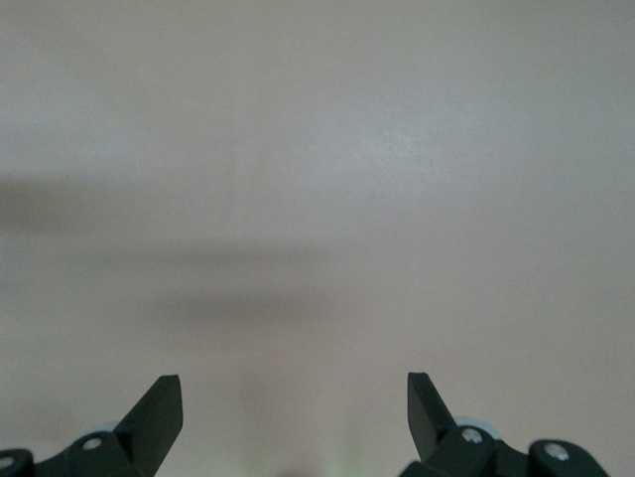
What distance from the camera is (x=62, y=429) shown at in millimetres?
708

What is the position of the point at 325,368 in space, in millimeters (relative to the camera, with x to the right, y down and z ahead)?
(10, 225, 674)

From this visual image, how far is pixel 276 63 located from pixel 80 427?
738 mm

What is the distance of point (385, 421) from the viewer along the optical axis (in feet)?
2.245

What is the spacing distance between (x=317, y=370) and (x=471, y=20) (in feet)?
2.037

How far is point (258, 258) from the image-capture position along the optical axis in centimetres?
65.0

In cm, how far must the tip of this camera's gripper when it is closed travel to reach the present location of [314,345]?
52.0

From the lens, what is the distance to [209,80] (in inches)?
24.10

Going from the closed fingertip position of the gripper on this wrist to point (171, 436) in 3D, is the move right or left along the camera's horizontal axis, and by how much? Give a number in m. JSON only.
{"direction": "left", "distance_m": 0.044}

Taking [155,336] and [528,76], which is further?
[155,336]

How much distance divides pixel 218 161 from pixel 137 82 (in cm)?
18.0

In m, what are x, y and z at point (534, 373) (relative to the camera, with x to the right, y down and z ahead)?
(0.372, 0.231, 0.661)

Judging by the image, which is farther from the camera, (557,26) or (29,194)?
(29,194)

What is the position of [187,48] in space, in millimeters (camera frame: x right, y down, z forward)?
(-212, -305, 606)

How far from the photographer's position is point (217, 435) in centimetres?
69.9

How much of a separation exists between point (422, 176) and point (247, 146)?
0.288 m

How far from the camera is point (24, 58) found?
617mm

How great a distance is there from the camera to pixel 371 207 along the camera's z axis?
0.632m

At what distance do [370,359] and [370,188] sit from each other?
29.5cm

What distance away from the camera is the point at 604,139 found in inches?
23.76

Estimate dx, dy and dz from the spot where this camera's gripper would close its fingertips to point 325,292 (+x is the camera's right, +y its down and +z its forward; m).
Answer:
(0.021, 0.030, 0.491)

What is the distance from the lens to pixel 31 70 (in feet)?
2.030

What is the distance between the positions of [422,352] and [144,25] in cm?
70.5

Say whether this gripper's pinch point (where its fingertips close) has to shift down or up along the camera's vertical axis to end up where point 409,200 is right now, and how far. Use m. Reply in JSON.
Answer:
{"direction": "up", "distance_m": 0.125}

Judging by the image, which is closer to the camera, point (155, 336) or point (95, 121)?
point (95, 121)
